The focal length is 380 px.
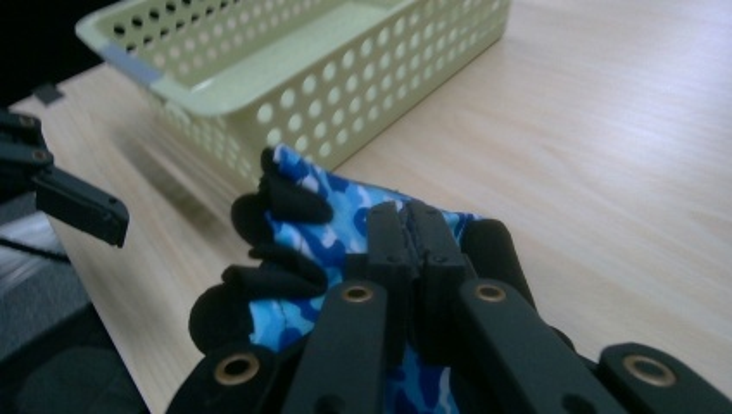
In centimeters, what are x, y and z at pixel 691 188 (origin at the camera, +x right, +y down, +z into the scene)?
(18.2, -1.0, 20.8)

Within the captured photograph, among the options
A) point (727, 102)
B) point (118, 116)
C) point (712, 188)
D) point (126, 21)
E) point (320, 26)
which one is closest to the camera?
point (712, 188)

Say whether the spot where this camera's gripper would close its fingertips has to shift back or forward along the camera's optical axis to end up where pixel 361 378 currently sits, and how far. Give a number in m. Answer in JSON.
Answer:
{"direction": "back", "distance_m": 0.062}

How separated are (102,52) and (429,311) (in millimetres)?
270

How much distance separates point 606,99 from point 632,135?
0.041 meters

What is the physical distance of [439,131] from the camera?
0.879ft

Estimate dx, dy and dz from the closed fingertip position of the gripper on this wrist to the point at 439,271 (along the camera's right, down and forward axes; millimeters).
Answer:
(6, 6, -37)

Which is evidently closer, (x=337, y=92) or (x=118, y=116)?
(x=337, y=92)

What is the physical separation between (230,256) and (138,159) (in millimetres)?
142

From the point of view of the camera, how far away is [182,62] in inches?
13.24

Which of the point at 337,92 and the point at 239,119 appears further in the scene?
the point at 337,92

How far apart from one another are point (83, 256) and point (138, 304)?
0.215ft

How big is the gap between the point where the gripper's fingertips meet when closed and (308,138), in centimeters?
12.4

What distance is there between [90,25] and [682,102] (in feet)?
1.397

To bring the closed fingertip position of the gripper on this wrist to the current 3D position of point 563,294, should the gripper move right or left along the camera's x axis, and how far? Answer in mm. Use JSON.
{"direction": "right", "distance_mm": 86}

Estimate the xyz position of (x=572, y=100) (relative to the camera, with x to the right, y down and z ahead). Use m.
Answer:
(0.150, -0.077, 0.270)

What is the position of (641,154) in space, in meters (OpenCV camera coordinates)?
(0.170, -0.032, 0.229)

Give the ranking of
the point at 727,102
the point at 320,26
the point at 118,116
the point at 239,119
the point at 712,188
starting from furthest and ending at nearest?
1. the point at 320,26
2. the point at 118,116
3. the point at 727,102
4. the point at 712,188
5. the point at 239,119

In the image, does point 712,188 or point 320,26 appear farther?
point 320,26

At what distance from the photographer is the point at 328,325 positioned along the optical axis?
6.0 centimetres

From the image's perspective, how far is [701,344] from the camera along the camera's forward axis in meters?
0.157

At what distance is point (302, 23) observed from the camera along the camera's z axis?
40.8 centimetres

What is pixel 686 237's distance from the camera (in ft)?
0.621

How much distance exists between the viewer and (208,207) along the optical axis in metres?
0.251

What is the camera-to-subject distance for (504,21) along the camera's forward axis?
327 millimetres

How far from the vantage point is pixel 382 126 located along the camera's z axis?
0.885 feet

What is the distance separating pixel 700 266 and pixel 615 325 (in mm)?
56
